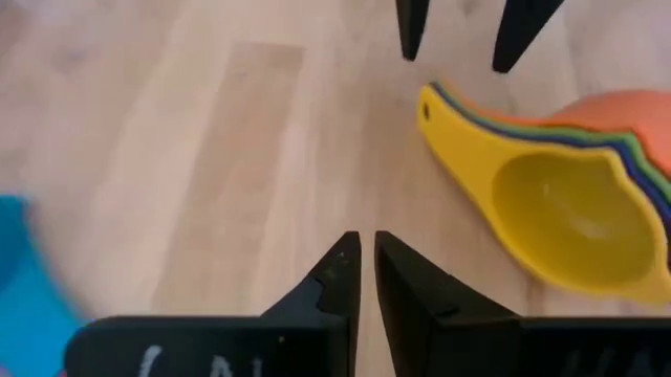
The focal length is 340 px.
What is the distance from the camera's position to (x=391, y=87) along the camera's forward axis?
218 millimetres

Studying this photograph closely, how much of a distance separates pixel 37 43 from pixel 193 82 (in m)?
0.110

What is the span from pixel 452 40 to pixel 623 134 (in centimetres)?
15.2

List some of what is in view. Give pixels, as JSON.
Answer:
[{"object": "glossy yellow cup", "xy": [571, 214]}]

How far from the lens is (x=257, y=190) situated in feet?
0.608

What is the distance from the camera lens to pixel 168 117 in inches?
7.95

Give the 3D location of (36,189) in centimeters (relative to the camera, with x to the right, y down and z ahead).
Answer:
(-16.2, -0.1, 18.0)

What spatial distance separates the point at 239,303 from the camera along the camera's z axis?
16.1 cm

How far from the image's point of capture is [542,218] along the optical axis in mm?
151

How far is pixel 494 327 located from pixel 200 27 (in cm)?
25.8

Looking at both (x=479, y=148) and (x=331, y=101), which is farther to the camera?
(x=331, y=101)

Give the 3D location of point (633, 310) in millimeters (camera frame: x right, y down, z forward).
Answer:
(147, 59, 167)

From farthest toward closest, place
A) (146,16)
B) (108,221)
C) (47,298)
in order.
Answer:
(146,16)
(108,221)
(47,298)

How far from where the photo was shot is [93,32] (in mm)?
226

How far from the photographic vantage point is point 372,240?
17.7 centimetres

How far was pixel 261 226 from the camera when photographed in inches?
6.98

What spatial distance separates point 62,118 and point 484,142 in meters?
0.235
